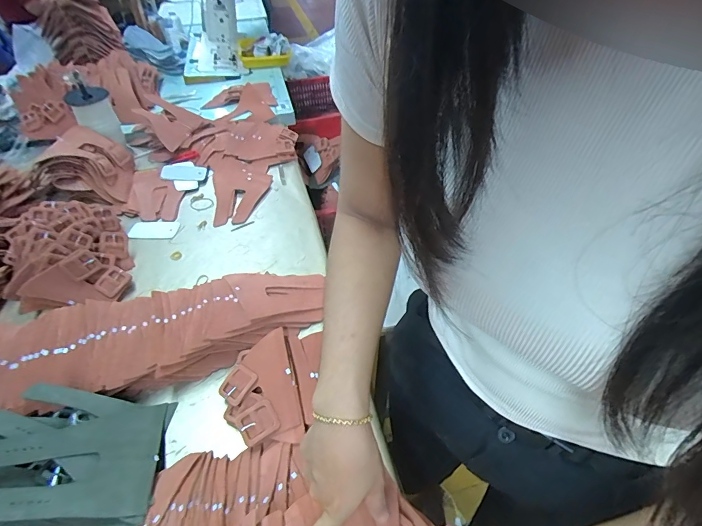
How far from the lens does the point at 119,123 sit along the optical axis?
100.3cm

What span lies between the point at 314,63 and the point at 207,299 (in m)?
1.539

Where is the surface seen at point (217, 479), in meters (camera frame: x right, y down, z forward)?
(-0.160, 0.261, 0.472)

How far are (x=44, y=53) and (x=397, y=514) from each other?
5.472 ft

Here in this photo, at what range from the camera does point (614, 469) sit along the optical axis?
32.2 centimetres

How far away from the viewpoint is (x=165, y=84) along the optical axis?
50.16 inches

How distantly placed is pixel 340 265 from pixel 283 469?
0.267 m

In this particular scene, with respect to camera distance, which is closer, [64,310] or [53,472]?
[53,472]

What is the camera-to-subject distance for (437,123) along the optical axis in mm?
174

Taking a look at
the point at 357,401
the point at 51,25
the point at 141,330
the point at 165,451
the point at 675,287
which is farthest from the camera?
the point at 51,25

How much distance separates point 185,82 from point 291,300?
1040 mm

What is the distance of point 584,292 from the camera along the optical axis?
19.2cm

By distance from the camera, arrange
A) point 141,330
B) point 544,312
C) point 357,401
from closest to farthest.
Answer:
point 544,312, point 357,401, point 141,330

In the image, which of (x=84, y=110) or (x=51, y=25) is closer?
(x=84, y=110)

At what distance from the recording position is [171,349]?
0.577 m

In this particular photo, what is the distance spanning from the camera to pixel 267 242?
31.69 inches

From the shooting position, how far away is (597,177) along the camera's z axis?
0.171 metres

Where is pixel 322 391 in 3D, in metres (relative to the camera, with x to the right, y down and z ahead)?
(-0.025, 0.114, 0.350)

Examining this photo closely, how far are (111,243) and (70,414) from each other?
351 millimetres

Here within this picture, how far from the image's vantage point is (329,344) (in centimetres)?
36.3

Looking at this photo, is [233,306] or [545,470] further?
[233,306]

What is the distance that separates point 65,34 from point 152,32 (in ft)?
1.075

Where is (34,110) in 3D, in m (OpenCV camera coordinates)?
(-0.866, -0.416, 1.073)
